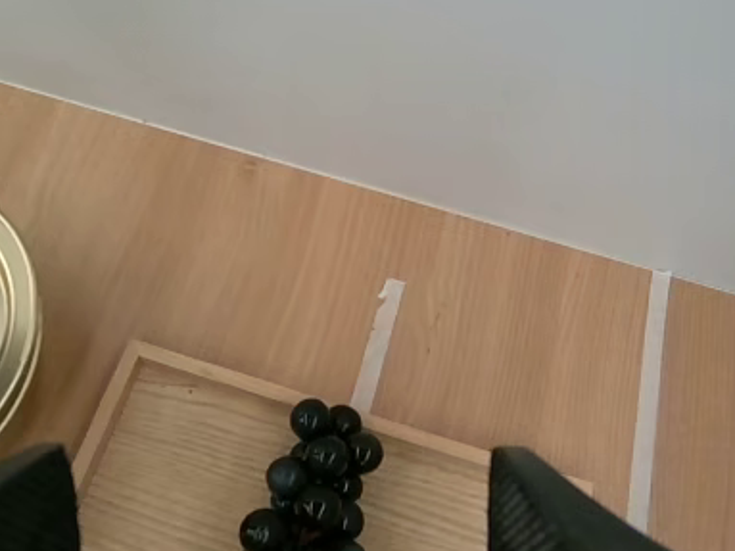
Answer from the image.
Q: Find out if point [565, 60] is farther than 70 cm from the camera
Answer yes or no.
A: No
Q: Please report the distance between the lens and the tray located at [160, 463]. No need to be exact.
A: 39 cm
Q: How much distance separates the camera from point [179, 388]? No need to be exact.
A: 41 cm
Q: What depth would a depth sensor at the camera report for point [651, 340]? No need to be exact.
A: 46 cm
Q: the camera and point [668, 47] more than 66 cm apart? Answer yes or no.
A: No
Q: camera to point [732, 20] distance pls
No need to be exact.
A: 30 cm
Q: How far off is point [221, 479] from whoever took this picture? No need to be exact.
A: 39 cm
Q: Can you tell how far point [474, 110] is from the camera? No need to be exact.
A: 40 cm
